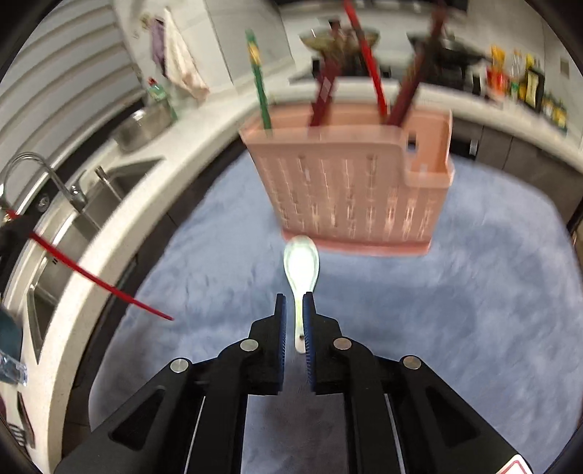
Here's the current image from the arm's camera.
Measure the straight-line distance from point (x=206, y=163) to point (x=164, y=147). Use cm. 19.7 cm
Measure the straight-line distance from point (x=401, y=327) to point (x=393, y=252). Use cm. 8.6 cm
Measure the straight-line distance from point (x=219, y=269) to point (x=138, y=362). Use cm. 17.0 cm
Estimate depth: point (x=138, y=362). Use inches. 8.1 in
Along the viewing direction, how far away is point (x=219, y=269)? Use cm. 27.7 cm
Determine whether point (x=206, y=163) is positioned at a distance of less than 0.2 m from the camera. No
